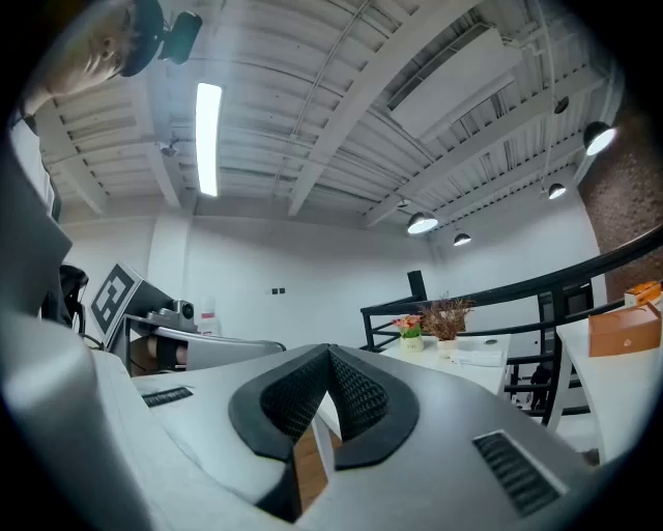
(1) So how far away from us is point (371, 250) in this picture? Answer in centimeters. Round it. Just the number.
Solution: 474
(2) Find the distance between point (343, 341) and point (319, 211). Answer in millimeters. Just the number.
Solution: 3484
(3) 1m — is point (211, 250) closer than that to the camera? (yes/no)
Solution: No
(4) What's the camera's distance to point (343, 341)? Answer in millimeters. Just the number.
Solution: 3727
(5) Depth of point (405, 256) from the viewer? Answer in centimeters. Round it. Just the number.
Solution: 551
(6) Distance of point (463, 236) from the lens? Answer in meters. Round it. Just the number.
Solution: 4.51
